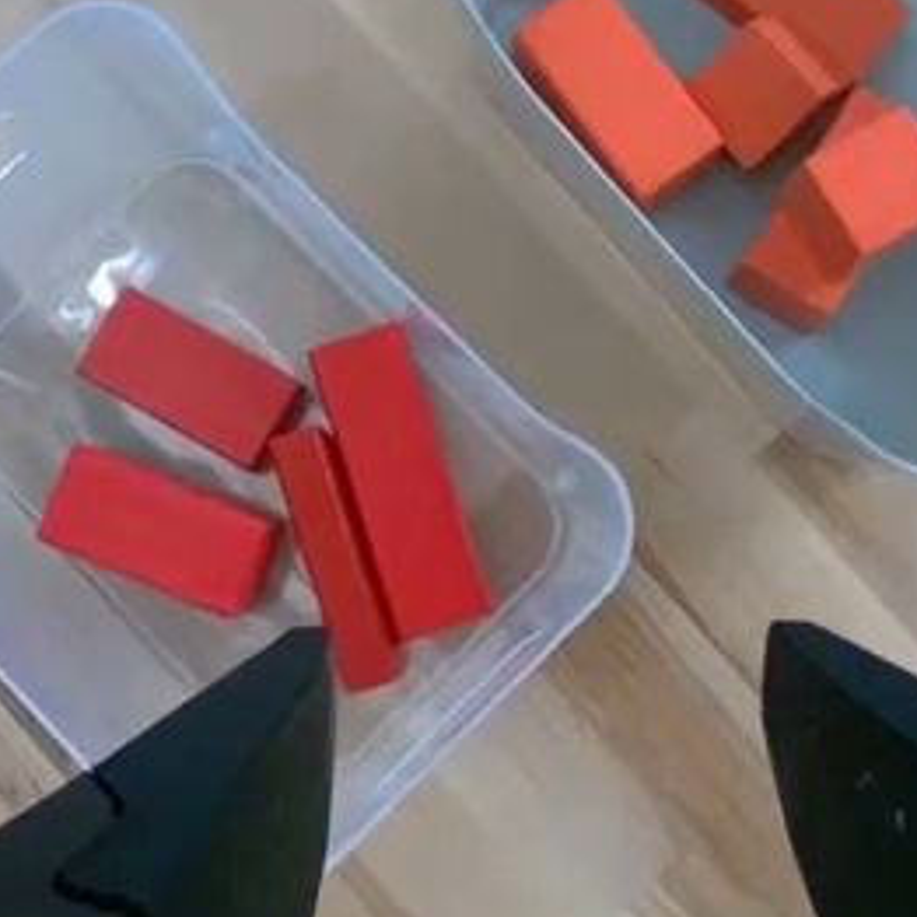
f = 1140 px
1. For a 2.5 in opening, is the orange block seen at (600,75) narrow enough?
Yes.
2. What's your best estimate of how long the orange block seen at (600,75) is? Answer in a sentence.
The overall length of the orange block seen at (600,75) works out to 2.4 in.
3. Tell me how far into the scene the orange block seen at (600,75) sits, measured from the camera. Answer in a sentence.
Along the camera's viewing axis, the orange block seen at (600,75) is 12.6 in out.
